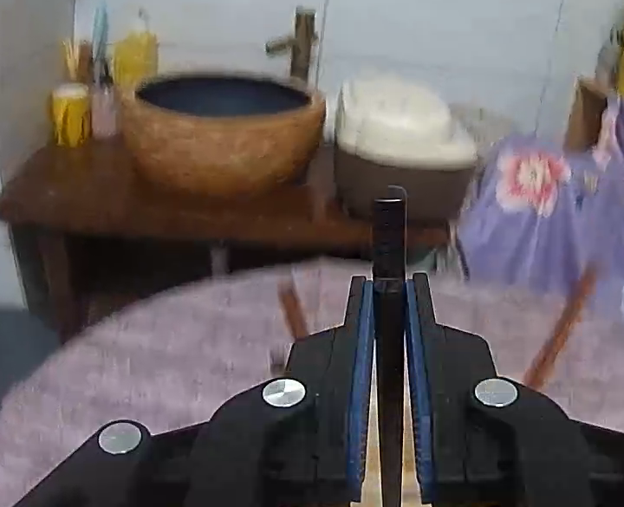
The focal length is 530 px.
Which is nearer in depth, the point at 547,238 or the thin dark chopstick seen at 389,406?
The thin dark chopstick seen at 389,406.
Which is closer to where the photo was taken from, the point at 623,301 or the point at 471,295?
The point at 471,295.
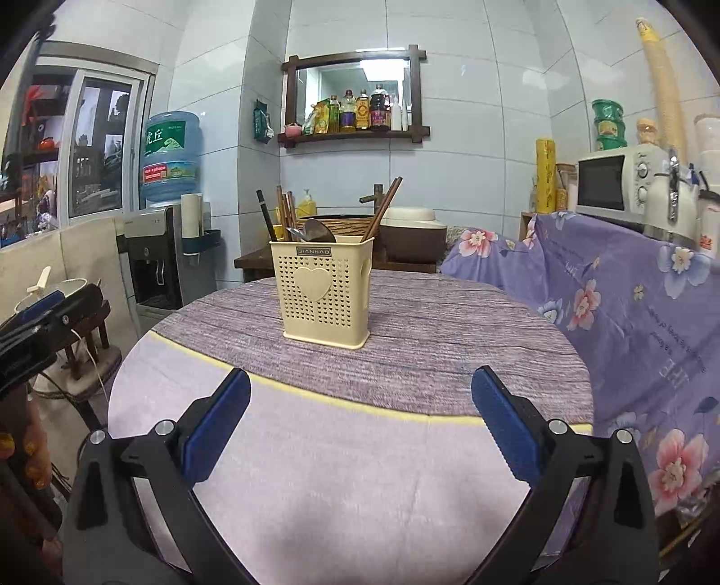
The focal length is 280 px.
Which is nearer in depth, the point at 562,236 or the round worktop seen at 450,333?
The round worktop seen at 450,333.
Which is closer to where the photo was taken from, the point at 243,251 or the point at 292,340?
The point at 292,340.
